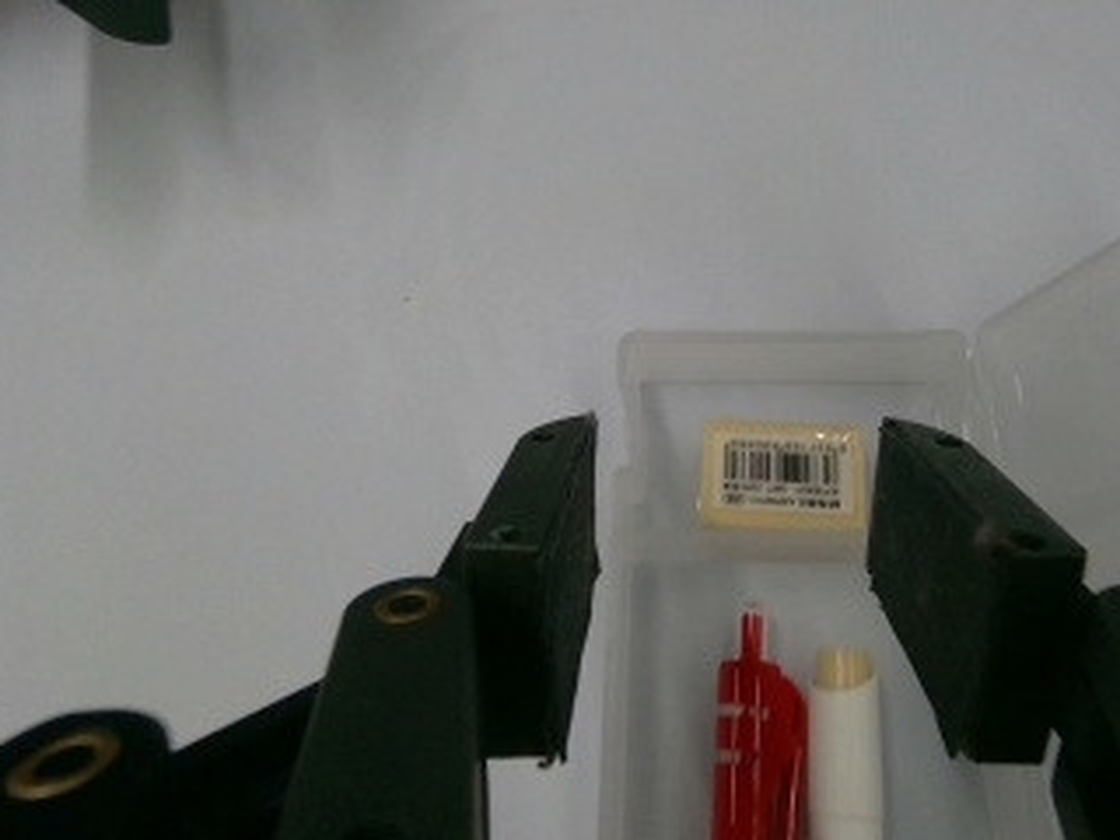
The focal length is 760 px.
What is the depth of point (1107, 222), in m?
0.19
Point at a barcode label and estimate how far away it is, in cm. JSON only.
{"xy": [782, 474], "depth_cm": 15.0}
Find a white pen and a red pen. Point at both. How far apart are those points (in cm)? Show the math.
White pen: at (841, 736), depth ≈ 13.2 cm
Red pen: at (761, 736), depth ≈ 13.6 cm
Offset in the image plane ≈ 1.4 cm
Depth offset = 13.6 - 13.2 = 0.4 cm
Total distance = √(offset in the image plane² + depth offset²) = √(1.4² + 0.4²) = 1.5 cm
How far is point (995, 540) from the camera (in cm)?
7.2
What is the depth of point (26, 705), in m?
0.15
